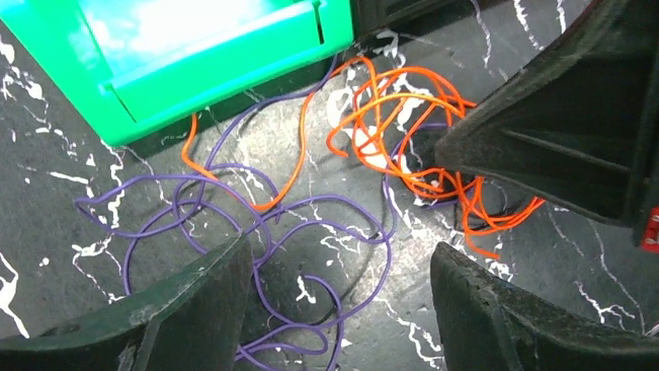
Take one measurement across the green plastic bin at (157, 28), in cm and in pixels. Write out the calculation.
True span ≈ 12.6 cm
Edges: (24, 46), (347, 46)
Apparent span = 347 - 24 = 323 px
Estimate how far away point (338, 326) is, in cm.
22.9
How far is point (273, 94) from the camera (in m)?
0.229
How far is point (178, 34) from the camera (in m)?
0.218
